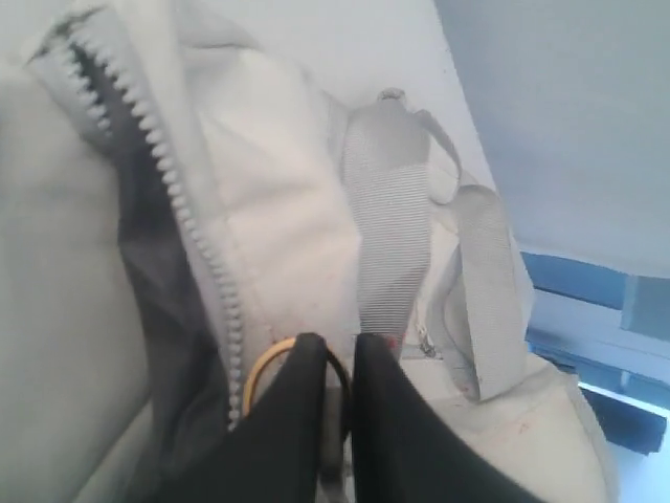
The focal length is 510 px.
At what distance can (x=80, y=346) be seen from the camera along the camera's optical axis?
153 mm

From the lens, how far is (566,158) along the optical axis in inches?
20.63

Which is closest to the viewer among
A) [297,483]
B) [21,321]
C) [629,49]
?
[297,483]

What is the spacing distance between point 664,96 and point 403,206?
11.17 inches

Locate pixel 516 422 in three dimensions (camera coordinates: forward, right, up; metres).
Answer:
(0.370, 0.130, -0.139)

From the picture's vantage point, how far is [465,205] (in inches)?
15.69

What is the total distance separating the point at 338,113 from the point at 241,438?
17.2 cm

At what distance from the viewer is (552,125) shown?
47.8 cm

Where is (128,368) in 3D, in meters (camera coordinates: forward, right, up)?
(0.167, -0.066, -0.045)

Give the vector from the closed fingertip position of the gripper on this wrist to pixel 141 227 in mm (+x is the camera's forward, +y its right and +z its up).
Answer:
(23, -55, 32)

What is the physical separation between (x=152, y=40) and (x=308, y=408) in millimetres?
95

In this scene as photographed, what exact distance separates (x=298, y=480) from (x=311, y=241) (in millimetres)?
99

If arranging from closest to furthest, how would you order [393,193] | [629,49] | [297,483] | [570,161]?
[297,483] < [393,193] < [629,49] < [570,161]

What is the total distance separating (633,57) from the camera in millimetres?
361

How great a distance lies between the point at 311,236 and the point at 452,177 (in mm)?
218

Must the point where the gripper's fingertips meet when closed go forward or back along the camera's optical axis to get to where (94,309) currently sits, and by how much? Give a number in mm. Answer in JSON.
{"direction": "forward", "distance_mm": 37}

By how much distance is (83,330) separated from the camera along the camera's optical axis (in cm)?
15.4

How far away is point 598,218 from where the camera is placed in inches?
24.47

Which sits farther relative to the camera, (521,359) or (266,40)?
(521,359)

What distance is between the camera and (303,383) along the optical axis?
91mm

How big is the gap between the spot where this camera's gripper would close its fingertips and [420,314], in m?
0.276

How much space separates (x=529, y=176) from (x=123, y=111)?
536mm

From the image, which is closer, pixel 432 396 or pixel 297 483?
pixel 297 483

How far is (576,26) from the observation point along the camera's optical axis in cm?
35.7

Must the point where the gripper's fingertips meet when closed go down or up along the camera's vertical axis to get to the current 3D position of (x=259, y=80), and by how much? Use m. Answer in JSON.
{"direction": "up", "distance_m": 0.078}

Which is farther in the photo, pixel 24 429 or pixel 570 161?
pixel 570 161

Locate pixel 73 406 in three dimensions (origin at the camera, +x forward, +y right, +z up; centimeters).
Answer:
(15.2, -7.6, -5.2)
